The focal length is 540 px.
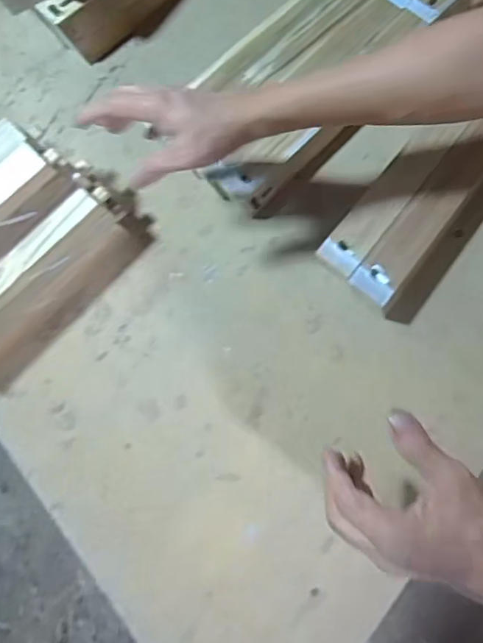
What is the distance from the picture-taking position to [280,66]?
2.076 ft

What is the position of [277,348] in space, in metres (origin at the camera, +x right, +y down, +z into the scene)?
(0.044, 0.021, 0.612)

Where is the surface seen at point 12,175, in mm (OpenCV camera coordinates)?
(-231, -159, 595)

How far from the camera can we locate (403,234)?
0.549 meters

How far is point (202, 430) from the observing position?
0.621m

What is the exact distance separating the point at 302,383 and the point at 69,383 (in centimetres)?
25.5

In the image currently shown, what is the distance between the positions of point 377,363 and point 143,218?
33.1cm

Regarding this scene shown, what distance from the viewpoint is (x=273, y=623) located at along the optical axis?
0.569 meters

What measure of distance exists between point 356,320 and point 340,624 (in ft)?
0.835

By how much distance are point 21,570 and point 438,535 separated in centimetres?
130.6

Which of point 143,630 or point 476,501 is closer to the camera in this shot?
point 476,501

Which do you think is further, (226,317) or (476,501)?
(226,317)

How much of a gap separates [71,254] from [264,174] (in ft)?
0.745

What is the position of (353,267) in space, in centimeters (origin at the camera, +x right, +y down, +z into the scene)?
(11.8, -5.8, 55.8)

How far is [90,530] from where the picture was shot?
62.7cm

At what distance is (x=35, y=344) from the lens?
687mm

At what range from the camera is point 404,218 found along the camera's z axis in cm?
54.9

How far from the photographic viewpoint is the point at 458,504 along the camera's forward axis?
405 mm

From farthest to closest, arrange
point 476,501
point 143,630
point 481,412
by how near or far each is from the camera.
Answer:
point 143,630 → point 481,412 → point 476,501

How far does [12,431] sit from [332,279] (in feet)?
1.217

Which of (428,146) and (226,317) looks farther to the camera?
(226,317)

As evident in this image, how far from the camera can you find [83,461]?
25.46 inches

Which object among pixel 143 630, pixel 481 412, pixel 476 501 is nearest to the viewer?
pixel 476 501
